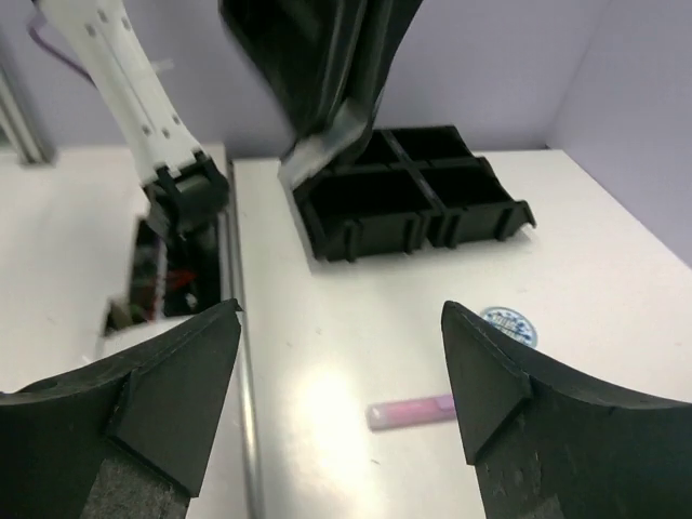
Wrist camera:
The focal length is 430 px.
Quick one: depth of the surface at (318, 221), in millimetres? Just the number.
588
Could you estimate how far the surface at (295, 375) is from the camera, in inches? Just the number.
18.4
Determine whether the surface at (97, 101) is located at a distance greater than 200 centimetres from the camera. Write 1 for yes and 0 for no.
0
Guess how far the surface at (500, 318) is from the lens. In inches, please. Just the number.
18.4
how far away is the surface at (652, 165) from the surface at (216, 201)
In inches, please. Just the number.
28.1
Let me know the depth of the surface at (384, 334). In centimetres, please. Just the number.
52.0
